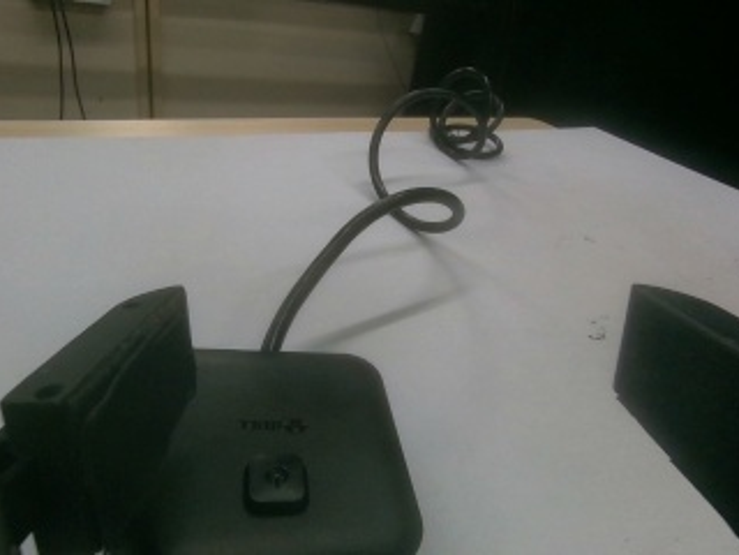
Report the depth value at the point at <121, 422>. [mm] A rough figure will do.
65
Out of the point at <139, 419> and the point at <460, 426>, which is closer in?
point at <139, 419>
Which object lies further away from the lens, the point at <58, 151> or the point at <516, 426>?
point at <58, 151>
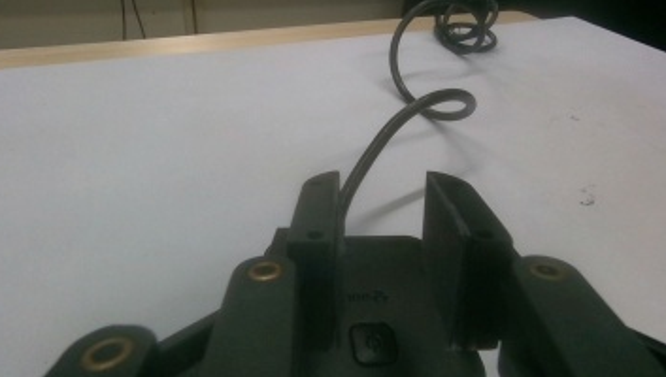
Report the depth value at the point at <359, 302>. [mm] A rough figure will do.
124
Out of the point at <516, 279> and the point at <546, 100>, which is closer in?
point at <516, 279>
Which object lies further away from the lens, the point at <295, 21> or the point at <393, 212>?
point at <295, 21>
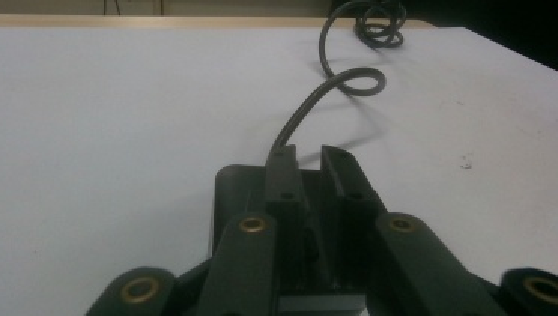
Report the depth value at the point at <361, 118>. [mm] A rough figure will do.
310
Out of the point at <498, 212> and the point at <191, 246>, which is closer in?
point at <191, 246>
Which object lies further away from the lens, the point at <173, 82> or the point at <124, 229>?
point at <173, 82>
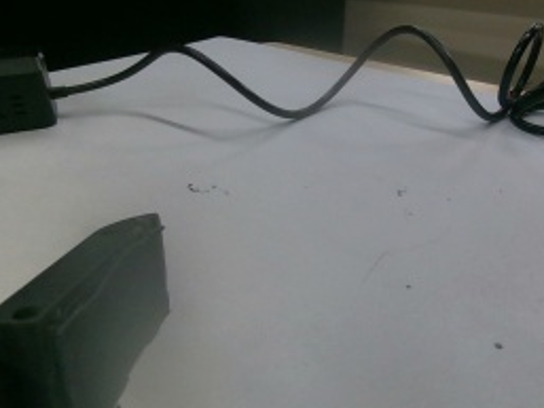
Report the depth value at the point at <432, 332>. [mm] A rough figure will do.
183
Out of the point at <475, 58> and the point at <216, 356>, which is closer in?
point at <216, 356>
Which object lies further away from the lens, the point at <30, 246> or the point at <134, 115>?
point at <134, 115>
